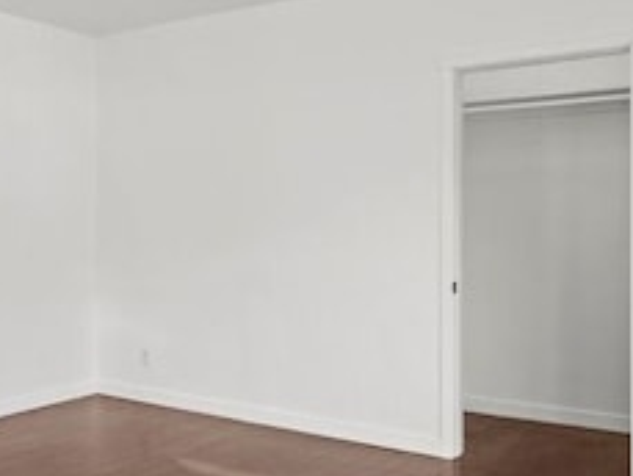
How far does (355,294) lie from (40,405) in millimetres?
2238

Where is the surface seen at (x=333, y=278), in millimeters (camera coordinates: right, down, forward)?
(57, 237, 5176)

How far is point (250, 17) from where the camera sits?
5.42 metres

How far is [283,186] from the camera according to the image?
17.5 feet

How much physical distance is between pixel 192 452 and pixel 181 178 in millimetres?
1922

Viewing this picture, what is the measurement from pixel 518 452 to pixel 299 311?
1.40 meters

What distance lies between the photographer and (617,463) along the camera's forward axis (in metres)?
4.96

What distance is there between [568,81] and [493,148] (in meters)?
0.79

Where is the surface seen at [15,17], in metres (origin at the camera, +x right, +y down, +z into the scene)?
(-1.98, -1.46, 5.24)

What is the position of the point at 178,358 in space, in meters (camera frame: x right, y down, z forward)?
(-0.96, 0.82, 5.68)

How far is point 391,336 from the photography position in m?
5.00

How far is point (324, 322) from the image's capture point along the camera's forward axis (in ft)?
17.0

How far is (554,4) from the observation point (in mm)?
4605

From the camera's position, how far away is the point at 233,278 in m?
5.50

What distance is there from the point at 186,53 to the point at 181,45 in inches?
3.0

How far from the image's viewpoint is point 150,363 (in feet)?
19.0

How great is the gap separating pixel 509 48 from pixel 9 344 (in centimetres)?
343

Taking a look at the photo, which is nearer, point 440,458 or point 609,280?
point 440,458

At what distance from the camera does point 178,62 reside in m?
5.68

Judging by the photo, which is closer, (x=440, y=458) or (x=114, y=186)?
(x=440, y=458)
